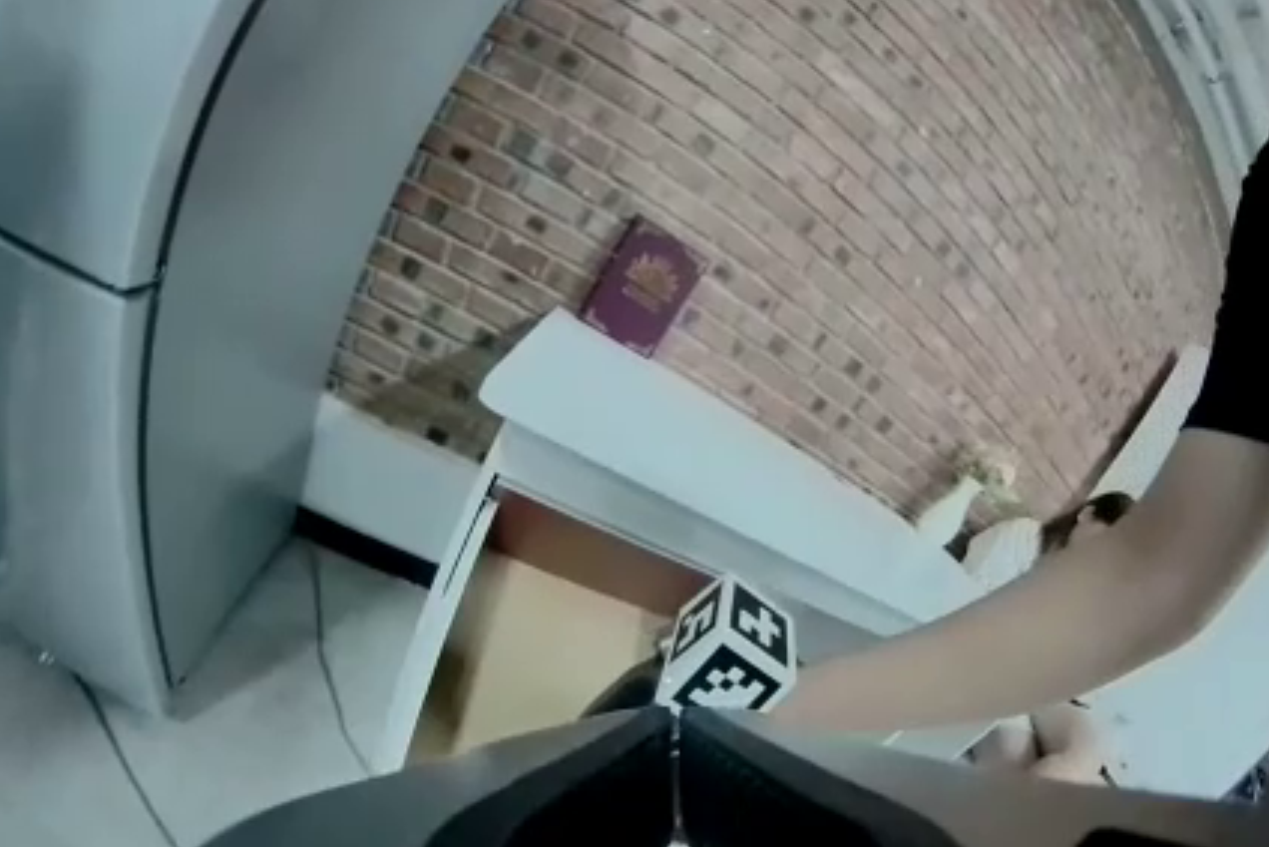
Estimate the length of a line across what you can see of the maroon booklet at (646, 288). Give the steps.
Physical size ≈ 16.9 cm
Opposite edges: (603, 263), (681, 309)
Apparent size = sqrt((681 - 603)^2 + (309 - 263)^2) = 91 px
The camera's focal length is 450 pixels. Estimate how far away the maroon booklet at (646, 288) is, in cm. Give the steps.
Distance = focal length * physical size / apparent size = 450 * 16.9 / 91 = 83.6 cm
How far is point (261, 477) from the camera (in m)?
0.642
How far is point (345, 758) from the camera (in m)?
0.643
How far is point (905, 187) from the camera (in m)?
0.823
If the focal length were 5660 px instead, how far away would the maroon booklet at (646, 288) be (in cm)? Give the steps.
Distance = focal length * physical size / apparent size = 5660 * 16.9 / 91 = 1051.1 cm
